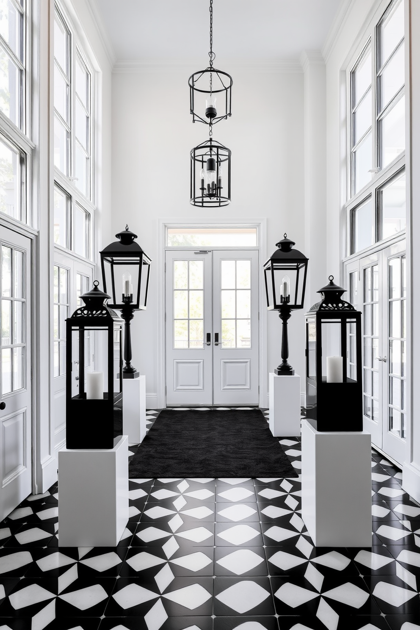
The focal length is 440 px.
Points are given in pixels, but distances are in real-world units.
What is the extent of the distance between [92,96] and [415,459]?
5505 mm

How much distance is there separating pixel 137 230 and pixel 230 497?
13.8 feet

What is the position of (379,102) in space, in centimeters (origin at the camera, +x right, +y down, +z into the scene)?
(172, -215, 444)

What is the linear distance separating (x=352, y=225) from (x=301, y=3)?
104 inches

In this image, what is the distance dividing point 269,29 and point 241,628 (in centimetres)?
622

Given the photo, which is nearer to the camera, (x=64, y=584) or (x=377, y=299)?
(x=64, y=584)

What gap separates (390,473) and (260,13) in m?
5.27

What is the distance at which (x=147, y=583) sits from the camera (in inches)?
84.5

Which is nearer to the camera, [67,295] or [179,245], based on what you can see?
[67,295]

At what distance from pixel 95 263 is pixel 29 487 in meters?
3.09

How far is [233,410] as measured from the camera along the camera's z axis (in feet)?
20.3

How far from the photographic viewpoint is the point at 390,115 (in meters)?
4.18

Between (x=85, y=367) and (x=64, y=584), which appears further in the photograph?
(x=85, y=367)

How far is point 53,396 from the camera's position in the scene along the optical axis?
366 centimetres

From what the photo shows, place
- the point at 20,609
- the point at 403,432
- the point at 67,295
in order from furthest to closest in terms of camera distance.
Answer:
the point at 67,295 > the point at 403,432 > the point at 20,609

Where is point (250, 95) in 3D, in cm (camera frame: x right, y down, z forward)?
(59, -318, 635)

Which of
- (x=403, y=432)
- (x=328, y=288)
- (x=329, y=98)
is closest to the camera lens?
(x=328, y=288)

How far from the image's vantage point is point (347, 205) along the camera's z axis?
5.40 meters

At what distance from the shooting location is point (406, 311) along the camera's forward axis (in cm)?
336

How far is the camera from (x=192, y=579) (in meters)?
2.18

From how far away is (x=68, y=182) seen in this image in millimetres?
4543

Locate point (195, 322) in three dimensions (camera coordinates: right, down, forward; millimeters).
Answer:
(-208, 109, 6418)

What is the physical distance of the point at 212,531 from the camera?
2701mm
